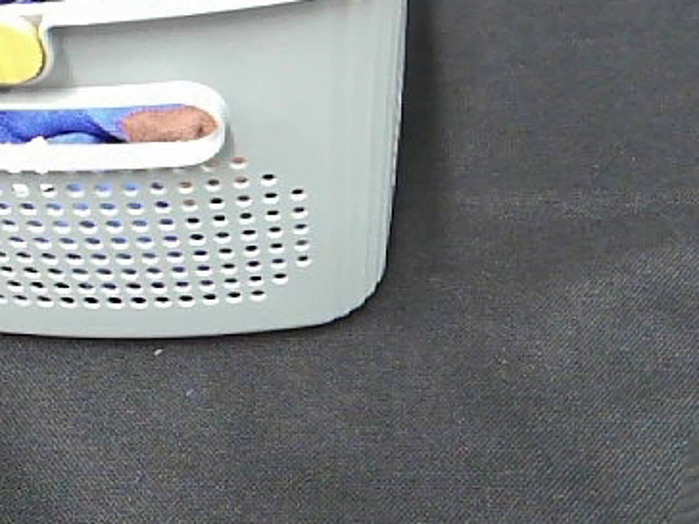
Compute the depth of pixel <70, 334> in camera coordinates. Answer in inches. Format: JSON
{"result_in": 16.9}
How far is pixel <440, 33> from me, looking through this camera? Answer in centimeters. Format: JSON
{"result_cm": 56.3}
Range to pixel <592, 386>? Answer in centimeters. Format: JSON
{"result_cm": 41.2}
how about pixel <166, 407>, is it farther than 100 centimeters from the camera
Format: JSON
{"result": false}
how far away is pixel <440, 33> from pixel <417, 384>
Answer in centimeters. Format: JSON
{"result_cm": 24.1}
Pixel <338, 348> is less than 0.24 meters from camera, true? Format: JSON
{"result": false}
